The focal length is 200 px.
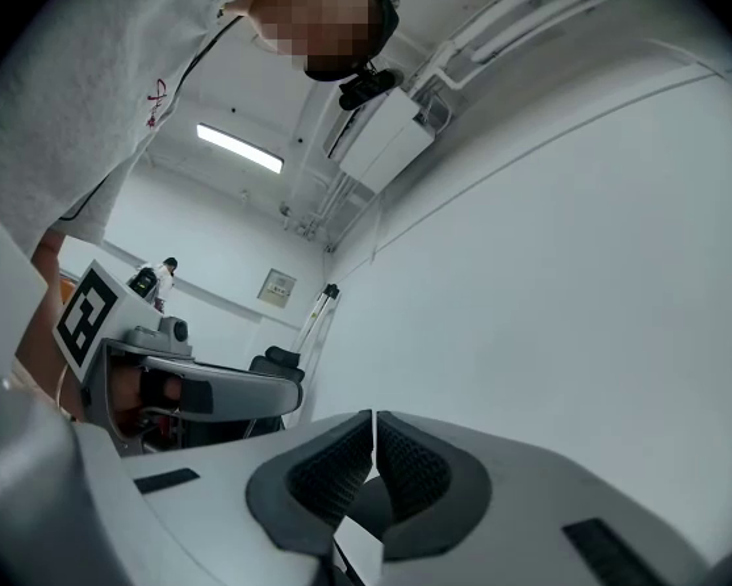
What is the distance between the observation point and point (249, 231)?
3.186m

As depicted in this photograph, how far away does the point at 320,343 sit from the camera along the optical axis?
228.0 centimetres

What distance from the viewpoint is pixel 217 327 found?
263.5 centimetres

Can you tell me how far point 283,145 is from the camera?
229.9cm

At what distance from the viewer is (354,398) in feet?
3.756

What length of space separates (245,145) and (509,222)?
102.83 inches

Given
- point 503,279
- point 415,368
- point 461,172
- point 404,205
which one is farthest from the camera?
point 404,205

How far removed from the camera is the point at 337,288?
2315mm

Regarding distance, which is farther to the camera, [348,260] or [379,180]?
[348,260]

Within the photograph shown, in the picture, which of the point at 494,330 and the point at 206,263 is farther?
the point at 206,263

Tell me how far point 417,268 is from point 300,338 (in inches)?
57.17

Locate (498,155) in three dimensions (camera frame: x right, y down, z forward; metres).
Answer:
(0.746, -0.805, 0.895)

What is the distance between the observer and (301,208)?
3083mm

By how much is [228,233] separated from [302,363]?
2.546 metres

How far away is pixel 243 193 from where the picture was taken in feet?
9.082

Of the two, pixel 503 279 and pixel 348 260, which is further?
pixel 348 260

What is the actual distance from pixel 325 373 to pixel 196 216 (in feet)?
11.447

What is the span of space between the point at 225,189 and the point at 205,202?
16.80 inches

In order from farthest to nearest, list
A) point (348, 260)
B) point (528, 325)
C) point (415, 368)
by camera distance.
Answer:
point (348, 260) > point (415, 368) > point (528, 325)

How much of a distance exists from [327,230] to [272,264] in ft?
3.651

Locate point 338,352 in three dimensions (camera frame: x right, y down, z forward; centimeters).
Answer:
(-24.3, 52.0, 167.6)

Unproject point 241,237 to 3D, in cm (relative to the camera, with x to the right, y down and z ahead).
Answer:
(-214.9, -99.1, 310.2)

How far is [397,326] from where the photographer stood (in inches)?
43.00
